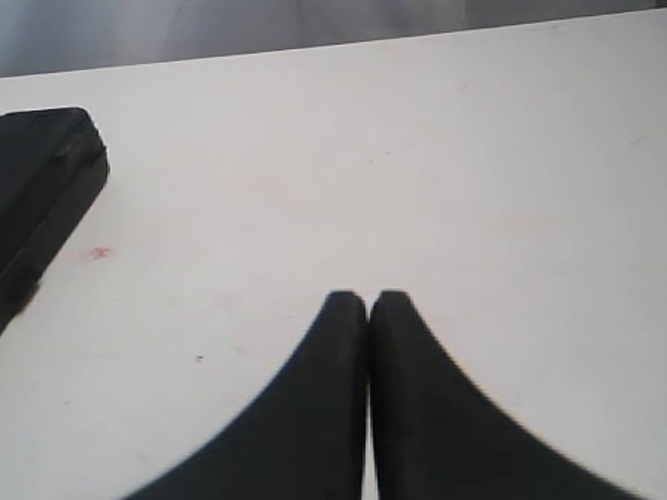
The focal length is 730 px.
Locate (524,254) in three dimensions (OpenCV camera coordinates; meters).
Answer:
(0.106, 0.002, 0.406)

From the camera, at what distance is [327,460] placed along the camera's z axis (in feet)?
0.232

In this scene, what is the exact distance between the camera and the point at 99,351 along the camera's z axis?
1.296 feet

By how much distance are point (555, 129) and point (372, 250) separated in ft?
0.569

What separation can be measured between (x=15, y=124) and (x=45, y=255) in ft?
0.348

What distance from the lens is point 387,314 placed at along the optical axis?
10.8cm

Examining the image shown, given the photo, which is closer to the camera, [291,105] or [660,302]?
[660,302]

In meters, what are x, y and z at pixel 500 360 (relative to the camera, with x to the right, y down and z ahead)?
(0.079, 0.052, 0.351)

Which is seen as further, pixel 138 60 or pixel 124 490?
pixel 138 60

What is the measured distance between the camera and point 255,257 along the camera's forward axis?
1.436 ft

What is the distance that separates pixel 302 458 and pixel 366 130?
0.479 m

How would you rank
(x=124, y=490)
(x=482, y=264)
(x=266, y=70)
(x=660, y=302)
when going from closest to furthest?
(x=124, y=490)
(x=660, y=302)
(x=482, y=264)
(x=266, y=70)

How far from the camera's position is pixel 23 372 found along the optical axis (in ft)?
1.284

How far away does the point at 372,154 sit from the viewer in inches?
20.09

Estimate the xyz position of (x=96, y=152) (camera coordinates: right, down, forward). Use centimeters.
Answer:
(-15.7, -6.5, 49.1)

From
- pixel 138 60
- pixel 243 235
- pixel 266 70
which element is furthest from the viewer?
pixel 138 60

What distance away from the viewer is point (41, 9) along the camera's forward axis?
0.839 m

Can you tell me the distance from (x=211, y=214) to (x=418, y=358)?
1.308ft

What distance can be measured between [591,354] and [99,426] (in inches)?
9.10

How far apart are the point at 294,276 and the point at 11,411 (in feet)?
0.507

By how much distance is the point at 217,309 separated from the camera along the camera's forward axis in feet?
1.338

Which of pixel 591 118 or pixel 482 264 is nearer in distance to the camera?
pixel 482 264

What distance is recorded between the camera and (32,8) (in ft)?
2.750
